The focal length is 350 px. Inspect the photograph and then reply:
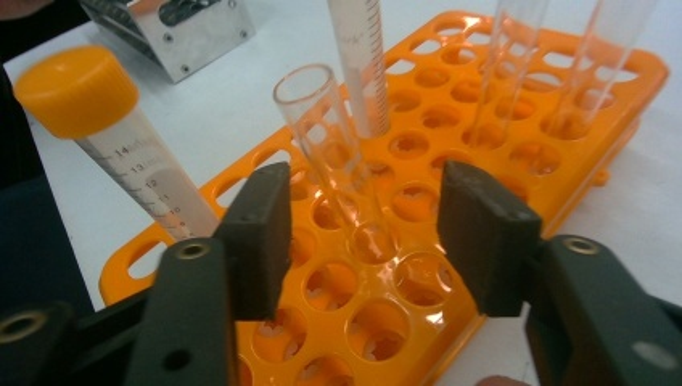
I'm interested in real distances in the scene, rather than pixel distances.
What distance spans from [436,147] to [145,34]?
27.9 centimetres

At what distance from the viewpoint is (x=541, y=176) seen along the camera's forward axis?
13.0 cm

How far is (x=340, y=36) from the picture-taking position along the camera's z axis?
116mm

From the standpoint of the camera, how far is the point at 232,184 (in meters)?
0.168

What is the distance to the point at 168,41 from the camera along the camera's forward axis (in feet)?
1.018

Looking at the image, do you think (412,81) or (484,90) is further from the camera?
(412,81)

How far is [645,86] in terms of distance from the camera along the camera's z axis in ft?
0.482

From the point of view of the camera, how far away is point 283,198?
9.2 centimetres

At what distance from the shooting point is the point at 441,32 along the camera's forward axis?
0.213 meters

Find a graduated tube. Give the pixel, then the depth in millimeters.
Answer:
(362,65), 125 millimeters

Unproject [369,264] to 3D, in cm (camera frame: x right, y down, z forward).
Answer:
(1.0, 2.5, 12.4)

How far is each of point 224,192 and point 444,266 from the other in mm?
108

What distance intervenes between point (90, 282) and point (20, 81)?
0.563 ft

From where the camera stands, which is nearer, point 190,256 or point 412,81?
point 190,256

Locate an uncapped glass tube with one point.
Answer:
(338, 161)

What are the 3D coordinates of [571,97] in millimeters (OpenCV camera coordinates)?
(85, -35, 127)

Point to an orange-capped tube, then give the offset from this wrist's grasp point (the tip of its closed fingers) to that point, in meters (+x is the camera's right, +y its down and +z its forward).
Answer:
(121,140), offset (-0.062, -0.019, -0.029)

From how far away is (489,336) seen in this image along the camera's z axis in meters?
0.144

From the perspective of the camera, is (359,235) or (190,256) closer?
(190,256)

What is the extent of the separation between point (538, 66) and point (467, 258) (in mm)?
133
